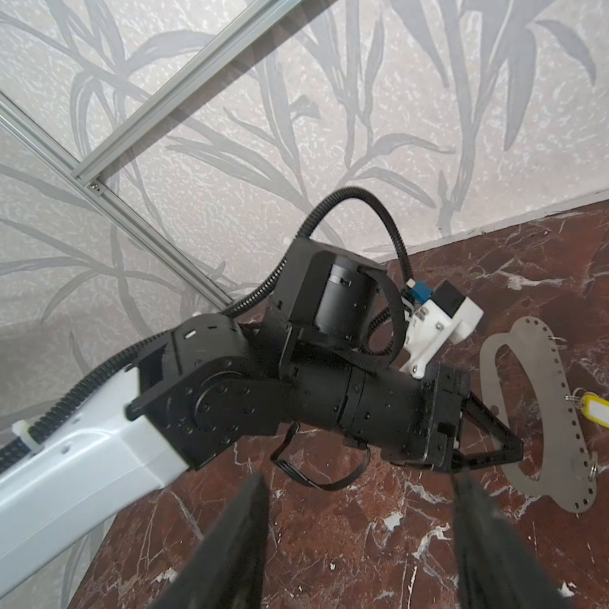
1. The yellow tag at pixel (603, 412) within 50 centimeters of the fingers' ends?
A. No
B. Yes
B
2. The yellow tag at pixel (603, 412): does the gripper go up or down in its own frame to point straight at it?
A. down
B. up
A
